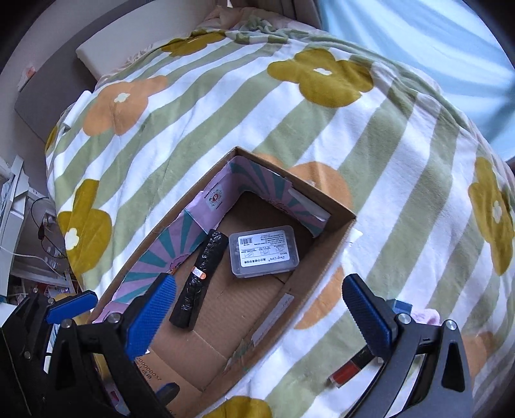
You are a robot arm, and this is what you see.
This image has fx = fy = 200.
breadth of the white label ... 4.0 centimetres
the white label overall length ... 6.2 centimetres
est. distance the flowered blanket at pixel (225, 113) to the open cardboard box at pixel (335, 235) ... 32.1 centimetres
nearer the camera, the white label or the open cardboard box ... the open cardboard box
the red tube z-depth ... 20.1 centimetres
